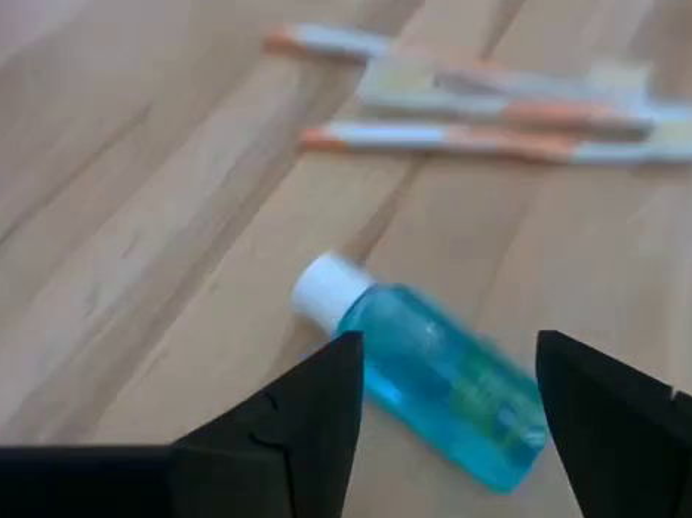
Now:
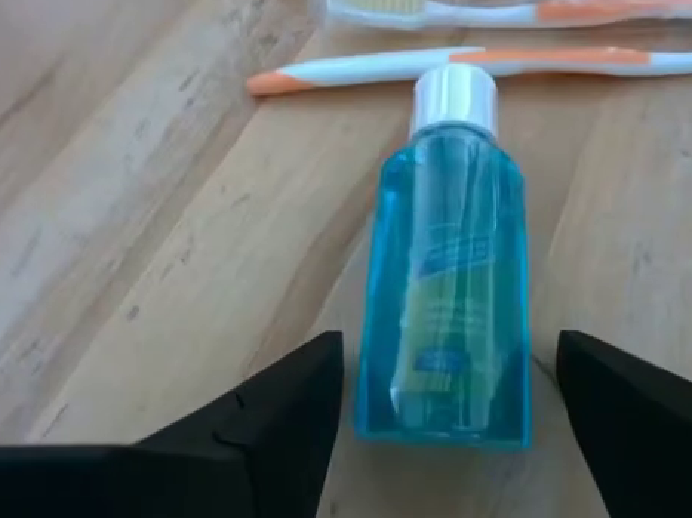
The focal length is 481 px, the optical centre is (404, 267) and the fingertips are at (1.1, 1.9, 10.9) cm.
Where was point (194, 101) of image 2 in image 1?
[256, 143]
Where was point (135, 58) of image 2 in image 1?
[212, 106]
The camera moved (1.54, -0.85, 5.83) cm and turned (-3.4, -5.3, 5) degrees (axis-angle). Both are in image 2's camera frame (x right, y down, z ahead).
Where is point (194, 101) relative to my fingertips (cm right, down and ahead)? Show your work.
In image 1: (256, 143)
Lens distortion: small
Without the rotation = (256, 143) rotated by (3.4, 5.3, -5) degrees = (290, 127)
Disparity in x = 290 - 194 = 96 px
Pixels from centre = 290 - 404 = -114 px
Depth = (focal length × move right - pixels from centre × move ahead) / disparity = (481 × 1.54 - (-114) × 5.83) / 96 = (740.74 - (-664.62)) / 96 = 1405.36 / 96 = 14.6 cm
Right of the camera = (x - centre x) × depth / focal length = (194 - 404) × 14.6 / 481 = -6.4 cm
Down from the camera = (y - centre y) × depth / focal length = (101 - 267) × 14.6 / 481 = -5.0 cm
From the fingertips = (right, down, depth) - fingertips = (-6.4, -5.0, 14.6) - (1.1, 1.9, 10.9) = (-7.5, -6.9, 3.7) cm
Is that point where the fingertips would close? no
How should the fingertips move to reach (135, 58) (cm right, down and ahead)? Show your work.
In image 1: (212, 106)
Lens distortion: small
Without the rotation = (212, 106) rotated by (3.4, 5.3, -5) degrees = (244, 95)
Disparity in x = 244 - 135 = 109 px
Pixels from centre = 244 - 404 = -160 px
Depth = (focal length × move right - pixels from centre × move ahead) / disparity = (481 × 1.54 - (-160) × 5.83) / 109 = (740.74 - (-932.8)) / 109 = 1673.54 / 109 = 15.4 cm
Right of the camera ≈ -8.8 cm
Down from the camera ≈ -6.8 cm
From the fingertips = (right, down, depth) - fingertips = (-8.8, -6.8, 15.4) - (1.1, 1.9, 10.9) = (-9.9, -8.7, 4.5) cm
Is that point where the fingertips would close? no
